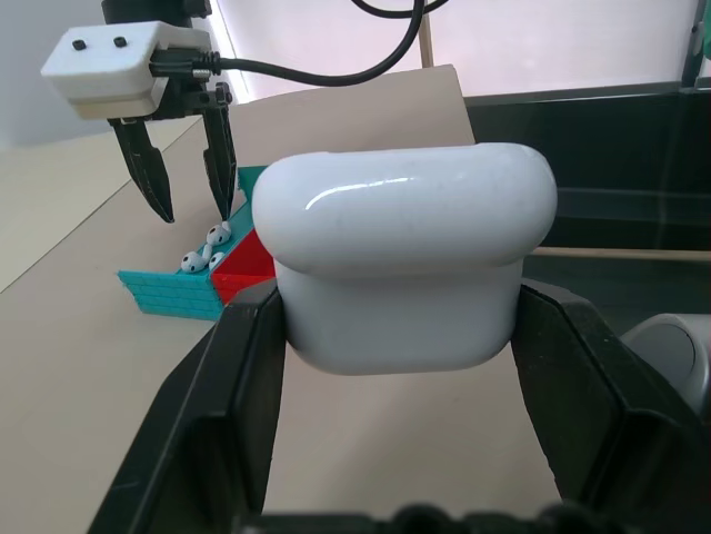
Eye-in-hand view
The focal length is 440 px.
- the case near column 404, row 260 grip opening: 46 mm.
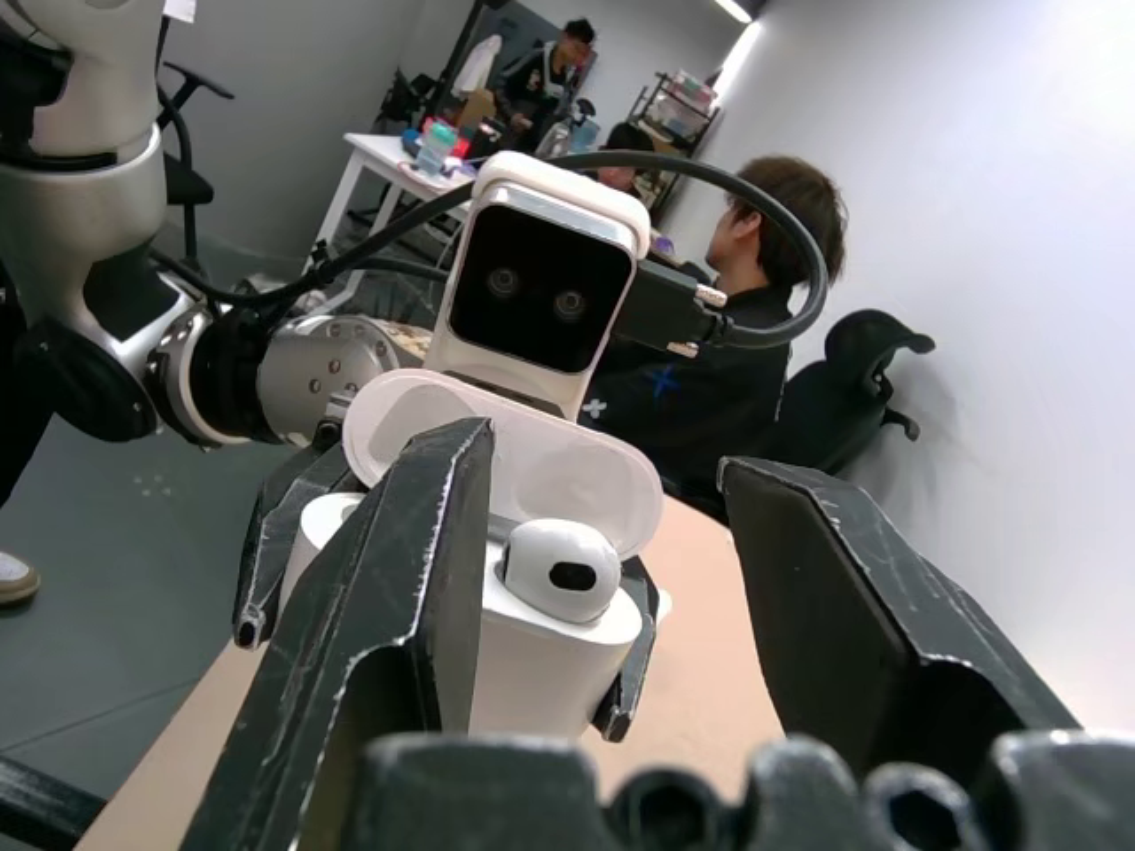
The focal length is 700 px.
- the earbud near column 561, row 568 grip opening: 18 mm.
